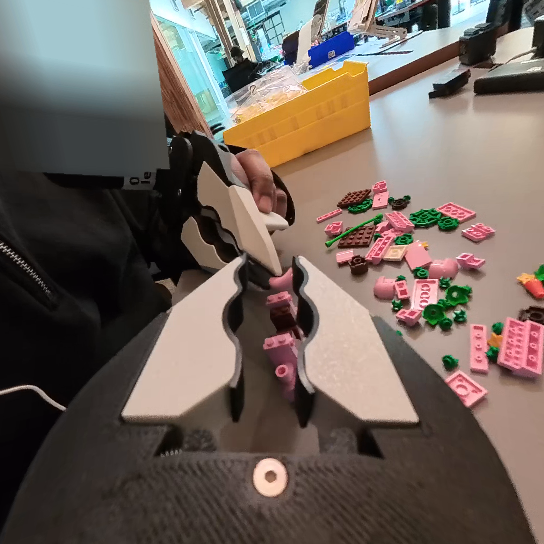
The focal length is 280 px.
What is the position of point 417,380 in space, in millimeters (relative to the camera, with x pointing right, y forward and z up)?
(37, 71, -28)

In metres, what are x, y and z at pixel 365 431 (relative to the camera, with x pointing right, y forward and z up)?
(0.021, 0.061, -0.036)

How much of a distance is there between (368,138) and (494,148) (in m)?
0.227

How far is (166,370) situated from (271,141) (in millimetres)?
570

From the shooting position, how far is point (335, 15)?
16.495ft

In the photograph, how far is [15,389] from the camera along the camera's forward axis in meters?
0.148

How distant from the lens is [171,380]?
0.070 metres

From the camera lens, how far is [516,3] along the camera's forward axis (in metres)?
2.377

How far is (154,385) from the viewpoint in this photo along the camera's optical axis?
0.069 m

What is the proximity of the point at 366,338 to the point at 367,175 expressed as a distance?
0.368 meters

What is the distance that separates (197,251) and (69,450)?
0.160 m

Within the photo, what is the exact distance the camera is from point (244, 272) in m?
0.127

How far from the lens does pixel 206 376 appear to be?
7.2cm

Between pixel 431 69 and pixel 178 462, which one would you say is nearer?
pixel 178 462

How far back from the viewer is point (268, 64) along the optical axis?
3774mm

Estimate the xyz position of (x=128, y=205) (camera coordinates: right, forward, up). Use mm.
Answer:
(-187, 370, 85)

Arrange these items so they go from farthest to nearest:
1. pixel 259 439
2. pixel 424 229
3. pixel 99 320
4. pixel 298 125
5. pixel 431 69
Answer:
pixel 431 69
pixel 298 125
pixel 424 229
pixel 99 320
pixel 259 439

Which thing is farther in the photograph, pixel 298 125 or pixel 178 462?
pixel 298 125

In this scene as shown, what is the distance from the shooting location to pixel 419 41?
944 mm

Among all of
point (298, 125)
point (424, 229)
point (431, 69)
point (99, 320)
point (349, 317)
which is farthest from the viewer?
point (431, 69)

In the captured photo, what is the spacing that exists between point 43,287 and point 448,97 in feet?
2.161

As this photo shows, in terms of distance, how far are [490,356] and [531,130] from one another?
319 millimetres
